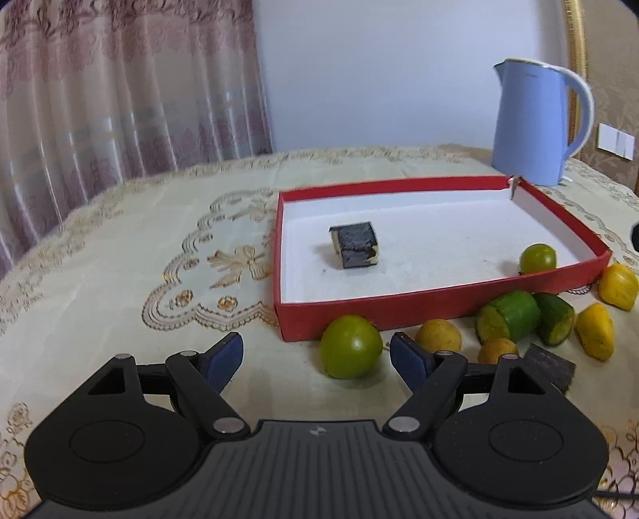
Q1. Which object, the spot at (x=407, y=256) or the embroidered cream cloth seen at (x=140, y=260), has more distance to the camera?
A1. embroidered cream cloth seen at (x=140, y=260)

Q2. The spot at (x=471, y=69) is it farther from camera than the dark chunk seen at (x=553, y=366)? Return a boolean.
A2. True

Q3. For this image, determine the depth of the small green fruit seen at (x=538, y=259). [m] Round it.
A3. 0.19

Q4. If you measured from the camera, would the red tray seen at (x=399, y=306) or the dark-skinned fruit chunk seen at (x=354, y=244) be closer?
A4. red tray

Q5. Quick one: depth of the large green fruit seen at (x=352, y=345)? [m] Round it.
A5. 0.15

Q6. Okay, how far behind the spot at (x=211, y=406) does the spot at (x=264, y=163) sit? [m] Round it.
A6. 0.48

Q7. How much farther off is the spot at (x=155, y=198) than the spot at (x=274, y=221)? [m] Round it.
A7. 0.12

